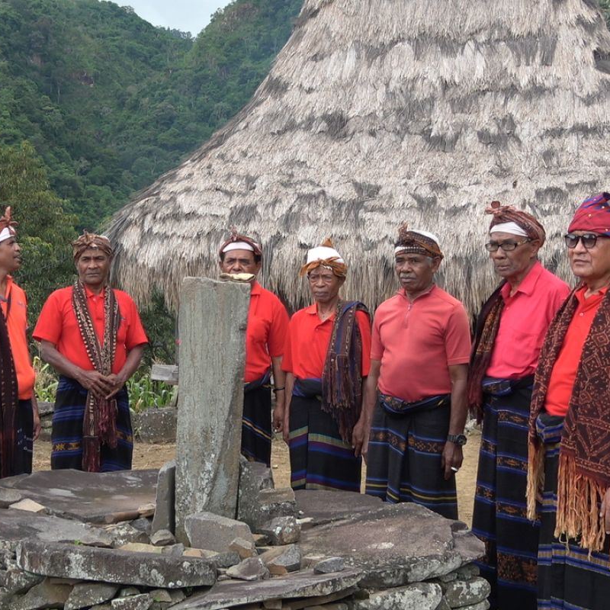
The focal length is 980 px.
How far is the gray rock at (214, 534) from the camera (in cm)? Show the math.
Edge pixels: (183, 527), (254, 539)
True size: about 25.8 cm
Size in the image = sqrt((254 - 183)^2 + (539 - 527)^2) = 72 px
Distance = focal length * true size / size in the image = 980 * 25.8 / 72 = 351.2 cm
